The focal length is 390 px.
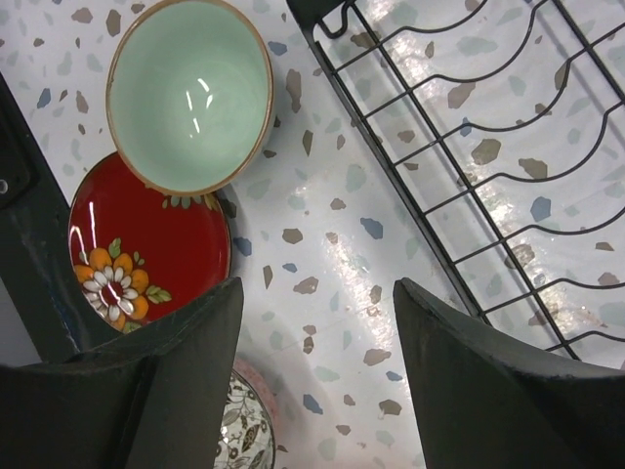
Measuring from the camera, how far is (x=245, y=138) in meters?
0.284

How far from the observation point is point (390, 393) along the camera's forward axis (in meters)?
0.281

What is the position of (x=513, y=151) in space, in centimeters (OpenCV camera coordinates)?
(12.3, -5.6, 24.2)

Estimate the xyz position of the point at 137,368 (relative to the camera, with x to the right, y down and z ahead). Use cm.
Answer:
(-3.2, 2.2, 6.7)

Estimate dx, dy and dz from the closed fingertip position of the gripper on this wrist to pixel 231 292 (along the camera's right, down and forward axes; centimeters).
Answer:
(-2.9, 0.0, -1.8)

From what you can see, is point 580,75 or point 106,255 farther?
point 106,255

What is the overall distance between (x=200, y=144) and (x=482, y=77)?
0.198 m

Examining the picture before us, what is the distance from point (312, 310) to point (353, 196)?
0.091 meters

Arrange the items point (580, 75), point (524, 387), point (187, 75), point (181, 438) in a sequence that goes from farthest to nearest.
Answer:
point (187, 75) → point (580, 75) → point (181, 438) → point (524, 387)

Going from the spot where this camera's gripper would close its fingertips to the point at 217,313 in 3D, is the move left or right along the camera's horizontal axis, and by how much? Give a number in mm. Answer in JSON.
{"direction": "left", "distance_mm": 29}

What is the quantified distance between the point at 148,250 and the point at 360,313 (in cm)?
18.3

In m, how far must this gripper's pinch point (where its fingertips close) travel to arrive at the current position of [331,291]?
0.139

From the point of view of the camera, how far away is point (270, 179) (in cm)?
29.2

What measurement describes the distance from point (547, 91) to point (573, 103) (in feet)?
0.055

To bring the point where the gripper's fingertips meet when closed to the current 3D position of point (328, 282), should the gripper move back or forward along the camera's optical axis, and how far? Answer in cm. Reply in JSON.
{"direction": "forward", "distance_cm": 13.7}

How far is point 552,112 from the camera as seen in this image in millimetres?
234

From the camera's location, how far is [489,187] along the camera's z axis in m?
0.248

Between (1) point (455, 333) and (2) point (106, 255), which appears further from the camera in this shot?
(2) point (106, 255)

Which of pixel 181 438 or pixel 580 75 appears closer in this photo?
pixel 181 438

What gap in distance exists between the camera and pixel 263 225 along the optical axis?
297 millimetres

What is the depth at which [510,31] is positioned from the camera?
0.236m

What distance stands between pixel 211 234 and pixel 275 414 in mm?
150

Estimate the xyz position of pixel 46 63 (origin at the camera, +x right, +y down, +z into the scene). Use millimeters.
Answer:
(-247, -160, 342)

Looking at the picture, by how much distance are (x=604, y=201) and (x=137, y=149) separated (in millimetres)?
299

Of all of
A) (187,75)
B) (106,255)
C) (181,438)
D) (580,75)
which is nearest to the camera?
(181,438)

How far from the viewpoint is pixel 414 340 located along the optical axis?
4.67 inches

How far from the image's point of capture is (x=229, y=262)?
0.941 ft
